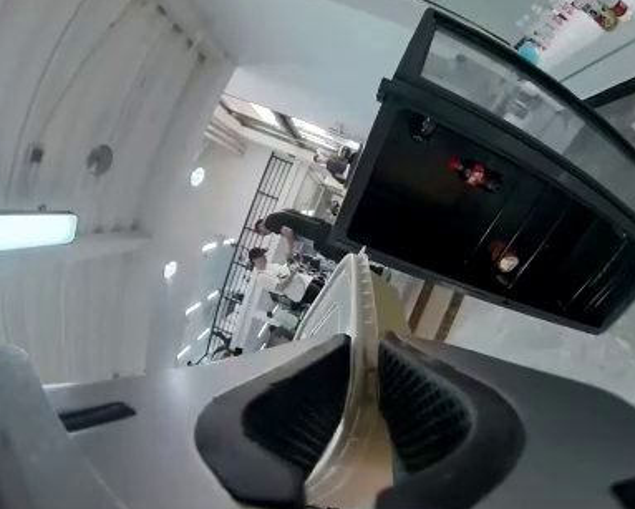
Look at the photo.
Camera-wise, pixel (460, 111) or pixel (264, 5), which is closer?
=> Pixel (460, 111) sits closer.
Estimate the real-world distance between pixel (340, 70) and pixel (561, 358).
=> Around 258.2 cm, point to point.
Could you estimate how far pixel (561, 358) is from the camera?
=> Roughly 80.4 cm from the viewpoint.
